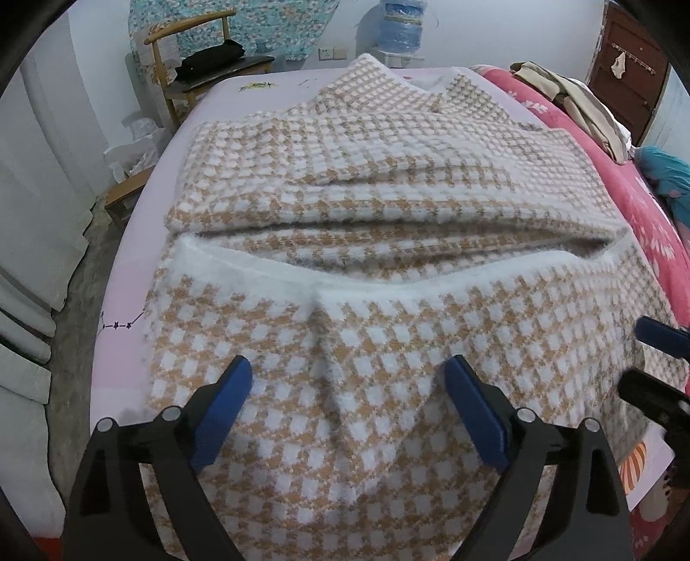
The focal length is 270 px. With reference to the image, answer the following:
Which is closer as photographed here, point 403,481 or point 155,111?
point 403,481

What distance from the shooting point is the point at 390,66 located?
1.05m

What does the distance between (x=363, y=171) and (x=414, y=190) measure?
34 mm

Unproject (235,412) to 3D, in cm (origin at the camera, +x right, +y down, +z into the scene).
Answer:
(-4.0, 4.5, 8.4)

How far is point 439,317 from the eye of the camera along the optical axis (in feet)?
0.35

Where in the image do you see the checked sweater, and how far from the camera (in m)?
[388,276], 0.136 m

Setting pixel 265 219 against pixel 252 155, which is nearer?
pixel 265 219

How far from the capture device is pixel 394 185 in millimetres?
138

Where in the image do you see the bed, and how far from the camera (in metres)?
(130, 345), 0.119 metres

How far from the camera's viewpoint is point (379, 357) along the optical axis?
102mm

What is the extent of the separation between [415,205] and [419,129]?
108 millimetres

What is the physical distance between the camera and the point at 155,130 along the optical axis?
901 mm

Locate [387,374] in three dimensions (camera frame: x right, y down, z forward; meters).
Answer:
(0.017, 0.033, 0.100)

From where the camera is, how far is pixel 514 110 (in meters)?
0.29

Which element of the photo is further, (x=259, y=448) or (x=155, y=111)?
(x=155, y=111)

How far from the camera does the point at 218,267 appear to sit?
0.11m

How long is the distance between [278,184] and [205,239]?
0.05m

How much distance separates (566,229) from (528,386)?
0.11 metres

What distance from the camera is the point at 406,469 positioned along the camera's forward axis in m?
0.09
